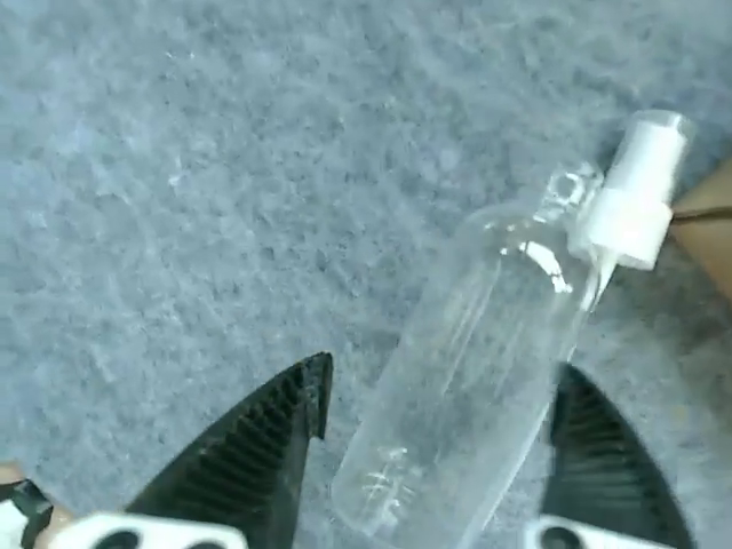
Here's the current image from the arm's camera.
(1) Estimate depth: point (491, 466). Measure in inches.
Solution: 6.3
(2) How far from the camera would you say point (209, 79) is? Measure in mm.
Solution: 160
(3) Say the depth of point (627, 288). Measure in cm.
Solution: 15.4
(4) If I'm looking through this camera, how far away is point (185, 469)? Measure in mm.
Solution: 80
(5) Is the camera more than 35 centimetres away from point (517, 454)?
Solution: No
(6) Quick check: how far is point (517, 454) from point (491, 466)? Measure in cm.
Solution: 0.9
